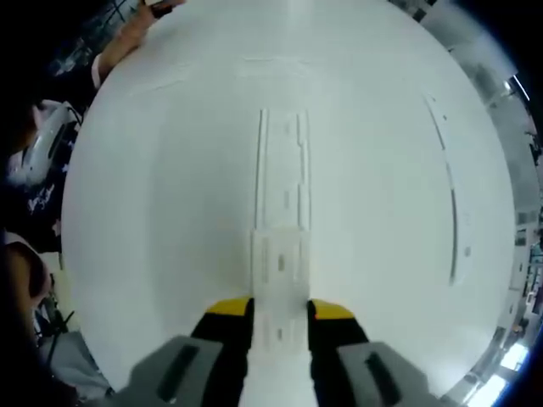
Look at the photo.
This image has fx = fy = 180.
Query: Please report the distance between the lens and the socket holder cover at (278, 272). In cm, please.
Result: 11.0 centimetres
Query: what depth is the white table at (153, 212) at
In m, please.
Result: 0.121 metres
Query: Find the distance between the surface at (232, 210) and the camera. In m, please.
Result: 0.126 metres
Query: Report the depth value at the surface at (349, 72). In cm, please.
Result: 14.4 centimetres
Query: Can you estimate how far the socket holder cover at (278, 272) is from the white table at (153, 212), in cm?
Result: 11.1 centimetres
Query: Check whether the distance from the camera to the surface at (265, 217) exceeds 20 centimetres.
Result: No
